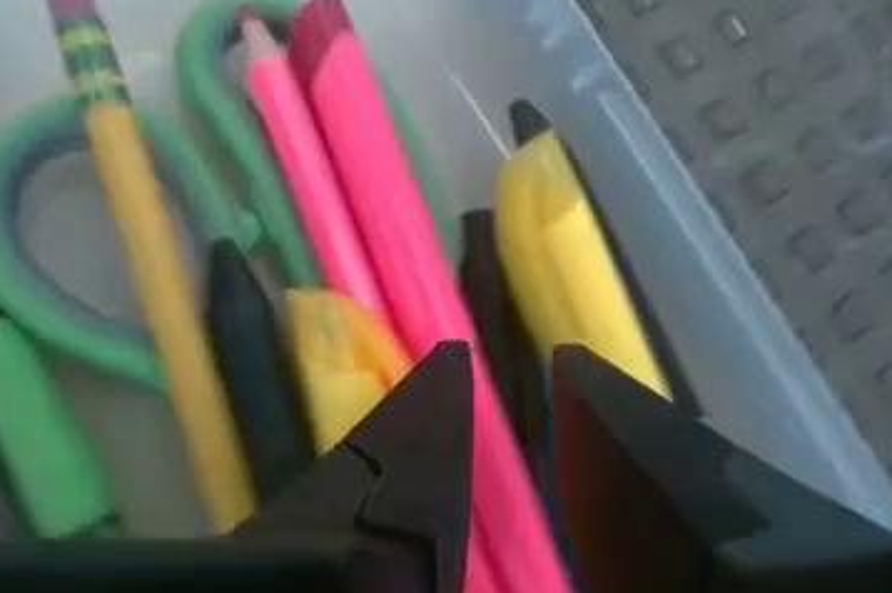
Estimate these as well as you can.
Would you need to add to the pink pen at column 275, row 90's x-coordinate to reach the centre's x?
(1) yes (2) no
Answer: 1
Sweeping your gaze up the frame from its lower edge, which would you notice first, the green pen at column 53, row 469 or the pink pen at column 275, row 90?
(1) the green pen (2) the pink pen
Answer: 1
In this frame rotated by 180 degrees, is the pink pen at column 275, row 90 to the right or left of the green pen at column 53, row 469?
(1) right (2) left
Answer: 2
